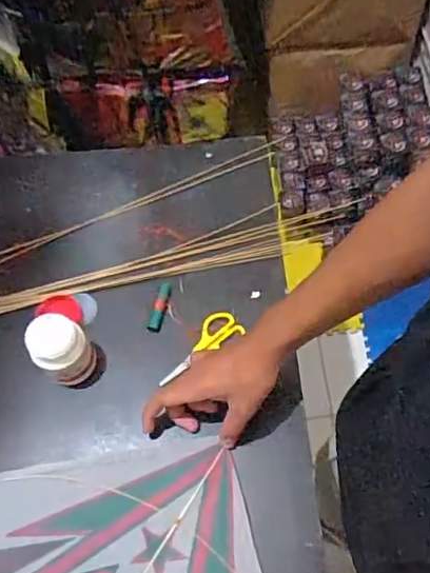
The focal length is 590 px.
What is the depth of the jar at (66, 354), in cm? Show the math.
Edges: (28, 324), (95, 375)
Actual span ≈ 9.4 cm
Span in pixels = √((95 - 28)² + (375 - 324)²) = 84 px
Depth = focal length · actual span / span in pixels = 590 · 9.4 / 84 = 66.0 cm
